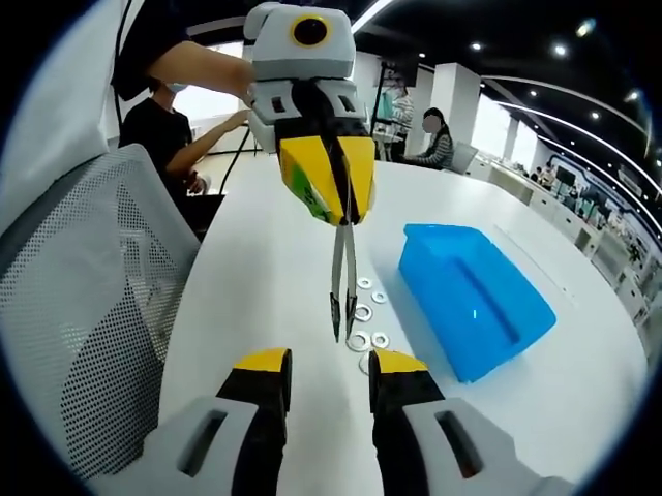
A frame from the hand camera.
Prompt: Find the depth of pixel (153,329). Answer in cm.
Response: It's 15.5 cm away.

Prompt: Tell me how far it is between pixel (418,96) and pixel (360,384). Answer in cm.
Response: Approximately 509.7 cm.

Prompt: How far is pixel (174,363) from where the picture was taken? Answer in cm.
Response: Close to 11.8 cm.

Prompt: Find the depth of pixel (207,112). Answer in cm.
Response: About 307.3 cm from the camera.

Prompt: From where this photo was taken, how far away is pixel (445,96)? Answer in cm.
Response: Estimated at 296.1 cm.

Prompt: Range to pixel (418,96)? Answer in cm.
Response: Close to 348.3 cm.

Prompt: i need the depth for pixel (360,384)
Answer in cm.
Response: I'd say 13.2 cm.

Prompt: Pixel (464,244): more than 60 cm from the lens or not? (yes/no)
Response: No.

